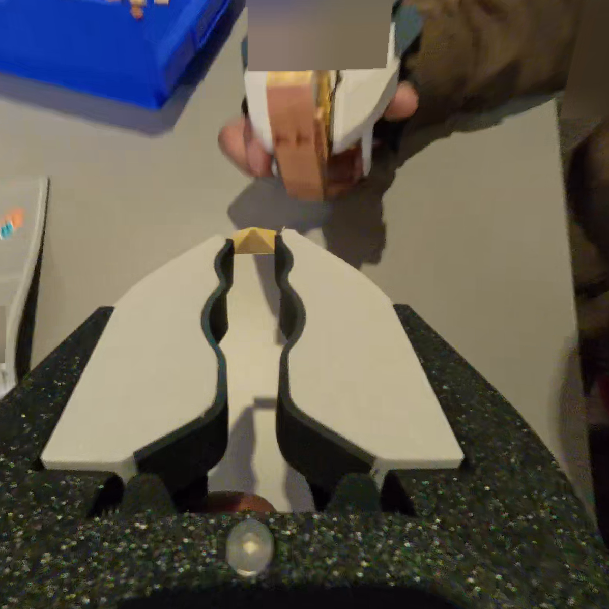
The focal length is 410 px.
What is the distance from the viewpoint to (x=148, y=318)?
0.289 feet

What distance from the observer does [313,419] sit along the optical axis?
7.2 centimetres

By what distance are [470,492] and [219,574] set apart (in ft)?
0.122

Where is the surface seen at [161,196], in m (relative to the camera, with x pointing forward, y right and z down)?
(0.306, -0.115, -0.087)

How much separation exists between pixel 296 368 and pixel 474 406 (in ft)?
0.103

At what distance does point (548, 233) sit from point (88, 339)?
1.095 feet

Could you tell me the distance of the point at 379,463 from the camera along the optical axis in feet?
0.221

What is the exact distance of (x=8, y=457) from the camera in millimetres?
61

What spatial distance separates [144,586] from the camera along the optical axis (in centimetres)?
4.7

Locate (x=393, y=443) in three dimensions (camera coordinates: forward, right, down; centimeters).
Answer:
(7.1, 1.3, 2.2)

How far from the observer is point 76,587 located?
0.153 feet

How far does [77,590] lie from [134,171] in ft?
1.059

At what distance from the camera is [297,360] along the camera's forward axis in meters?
0.082

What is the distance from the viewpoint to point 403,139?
0.348 meters

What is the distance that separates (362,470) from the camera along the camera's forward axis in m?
0.068

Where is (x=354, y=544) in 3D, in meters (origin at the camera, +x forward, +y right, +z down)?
(0.054, 0.005, 0.029)
